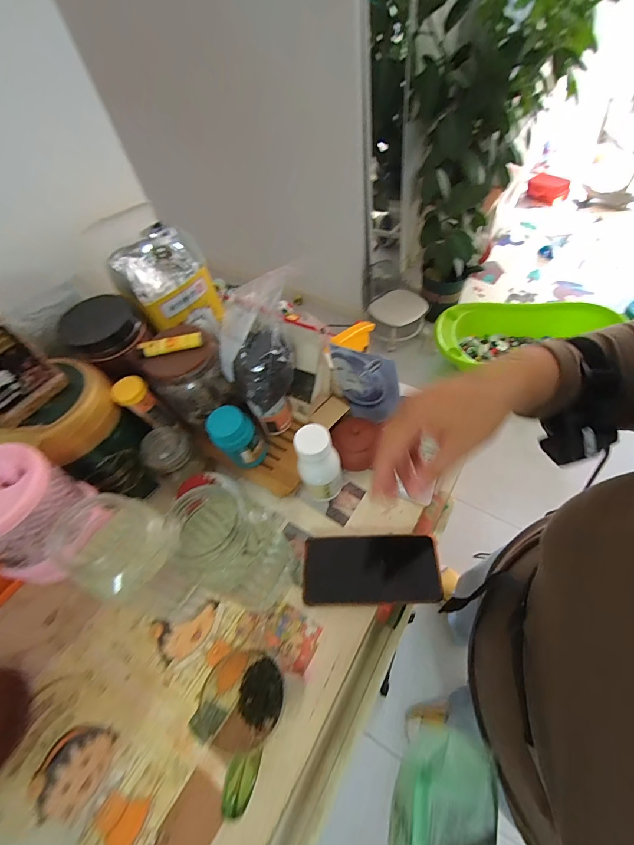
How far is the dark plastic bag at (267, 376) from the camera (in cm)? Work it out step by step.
Opposite edges: (262, 325), (262, 416)
True size: about 11.3 cm
Apparent size = 416 - 325 = 91 px
Focal length: about 360 px
Distance = focal length * true size / apparent size = 360 * 11.3 / 91 = 44.7 cm
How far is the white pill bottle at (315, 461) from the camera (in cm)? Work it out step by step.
Opposite edges: (312, 423), (325, 501)
True size: about 10.0 cm
Apparent size = sqrt((325 - 312)^2 + (501 - 423)^2) = 79 px
Distance = focal length * true size / apparent size = 360 * 10.0 / 79 = 45.6 cm
